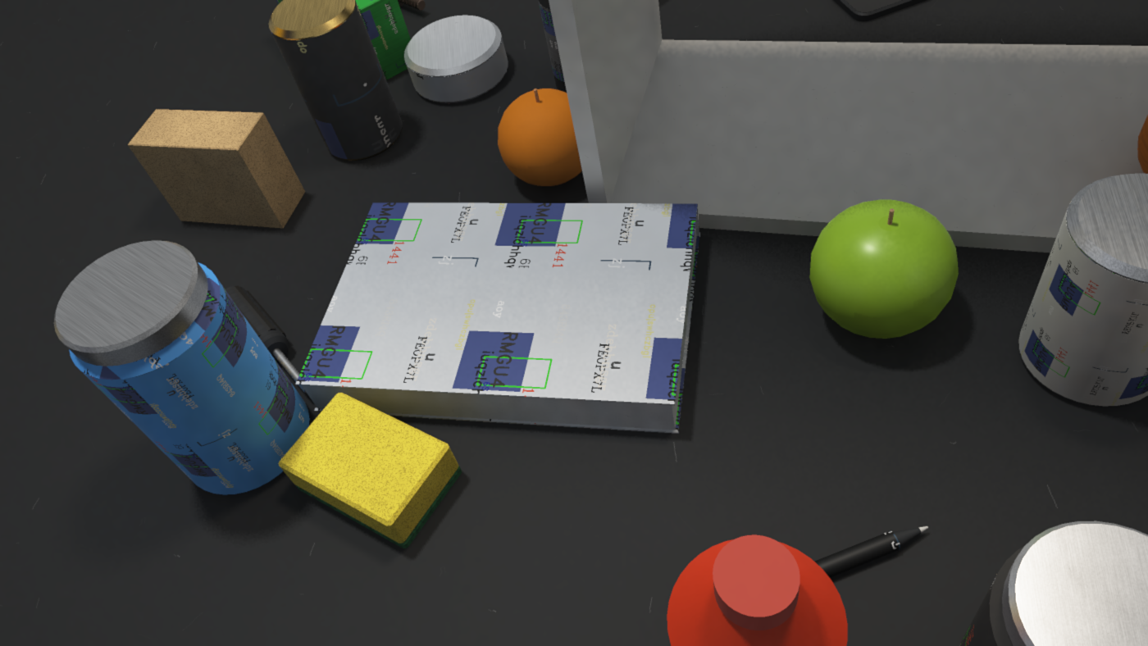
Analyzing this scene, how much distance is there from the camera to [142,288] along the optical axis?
0.45 metres

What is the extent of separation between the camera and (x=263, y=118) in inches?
25.54

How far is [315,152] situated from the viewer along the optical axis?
74.0 cm

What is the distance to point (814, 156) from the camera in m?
0.62

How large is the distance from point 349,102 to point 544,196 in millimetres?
168

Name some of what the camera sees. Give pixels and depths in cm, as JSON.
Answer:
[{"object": "sponge", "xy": [372, 468], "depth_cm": 49.7}, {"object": "can", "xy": [456, 59], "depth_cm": 73.1}]

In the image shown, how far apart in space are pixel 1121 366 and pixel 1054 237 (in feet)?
0.40

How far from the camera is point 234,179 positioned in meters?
0.65

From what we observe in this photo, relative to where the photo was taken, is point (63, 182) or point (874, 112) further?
point (63, 182)

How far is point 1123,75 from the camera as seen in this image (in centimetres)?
62.6

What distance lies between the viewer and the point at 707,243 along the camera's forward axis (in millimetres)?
606

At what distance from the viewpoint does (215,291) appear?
0.46m

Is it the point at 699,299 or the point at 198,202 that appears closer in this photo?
the point at 699,299

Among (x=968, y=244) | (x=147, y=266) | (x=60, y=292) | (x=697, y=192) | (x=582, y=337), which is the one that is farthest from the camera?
(x=60, y=292)

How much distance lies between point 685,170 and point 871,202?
0.16 meters

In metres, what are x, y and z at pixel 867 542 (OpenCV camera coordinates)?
(0.149, 0.112, 0.449)

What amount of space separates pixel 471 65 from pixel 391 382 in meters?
0.32

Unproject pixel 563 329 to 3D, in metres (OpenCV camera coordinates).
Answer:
(-0.006, 0.004, 0.538)
